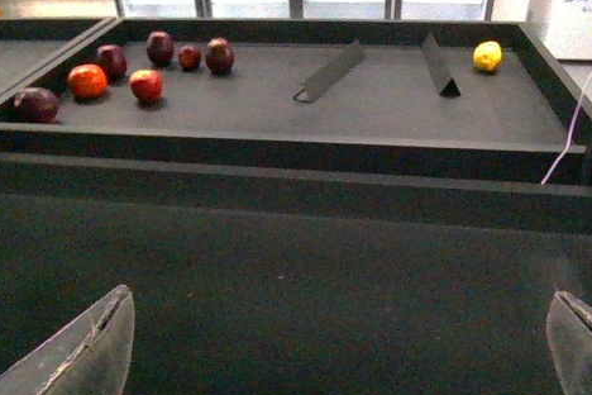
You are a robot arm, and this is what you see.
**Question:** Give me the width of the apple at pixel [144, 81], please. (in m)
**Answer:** 0.071 m

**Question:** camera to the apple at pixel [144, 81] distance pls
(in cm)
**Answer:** 115.8 cm

